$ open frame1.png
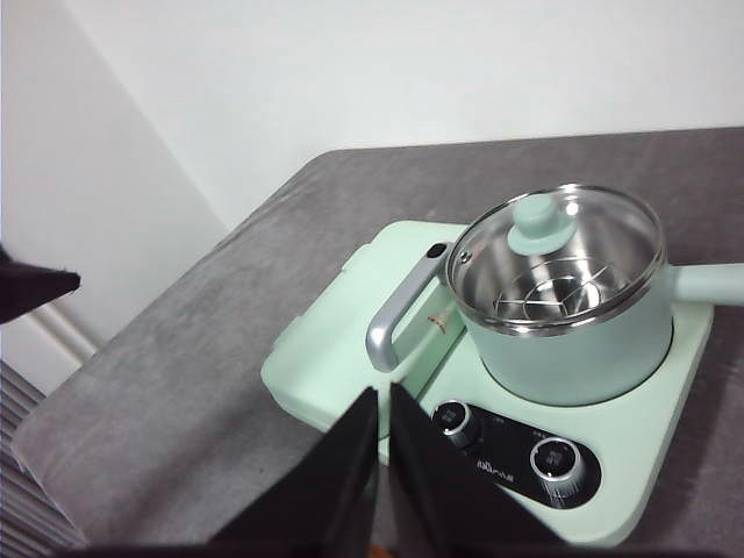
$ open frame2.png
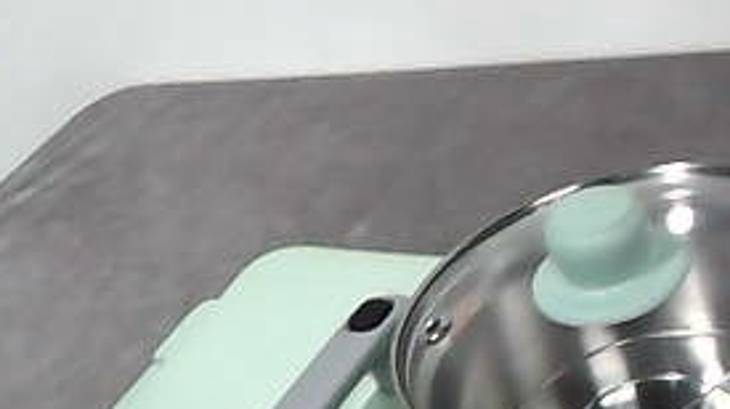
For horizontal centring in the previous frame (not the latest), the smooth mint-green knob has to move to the left.
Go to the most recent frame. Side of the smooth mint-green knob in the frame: right.
